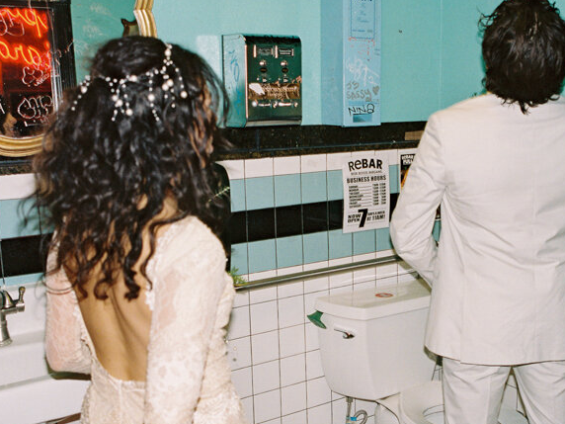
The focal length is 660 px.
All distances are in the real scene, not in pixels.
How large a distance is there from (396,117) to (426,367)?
3.52 feet

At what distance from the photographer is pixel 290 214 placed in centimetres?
255

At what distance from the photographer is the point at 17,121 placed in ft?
6.58

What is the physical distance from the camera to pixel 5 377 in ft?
6.61

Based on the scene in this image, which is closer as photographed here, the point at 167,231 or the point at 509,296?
the point at 167,231

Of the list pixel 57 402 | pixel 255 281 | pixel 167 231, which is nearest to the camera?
pixel 167 231

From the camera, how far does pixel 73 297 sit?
1376 mm

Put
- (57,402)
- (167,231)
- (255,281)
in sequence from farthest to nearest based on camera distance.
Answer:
1. (255,281)
2. (57,402)
3. (167,231)

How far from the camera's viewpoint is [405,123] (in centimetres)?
291

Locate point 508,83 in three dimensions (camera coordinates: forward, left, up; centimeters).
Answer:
(184, -64, 37)

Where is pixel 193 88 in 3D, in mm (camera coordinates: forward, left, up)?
(1206, 161, 224)

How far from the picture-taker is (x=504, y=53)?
186 cm

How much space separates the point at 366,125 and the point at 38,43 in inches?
49.7

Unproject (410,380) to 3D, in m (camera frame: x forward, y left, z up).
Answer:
(2.61, -0.51, -0.67)

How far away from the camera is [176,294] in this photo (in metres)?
1.13

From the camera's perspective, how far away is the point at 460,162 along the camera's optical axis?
1851mm

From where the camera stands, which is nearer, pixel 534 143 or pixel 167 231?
pixel 167 231

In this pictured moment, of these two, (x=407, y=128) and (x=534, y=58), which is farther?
(x=407, y=128)

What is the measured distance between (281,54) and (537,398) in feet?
4.83

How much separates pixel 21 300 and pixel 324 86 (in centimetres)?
136

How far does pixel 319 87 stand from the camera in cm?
265

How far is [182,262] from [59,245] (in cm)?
31

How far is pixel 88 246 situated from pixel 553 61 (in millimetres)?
1348
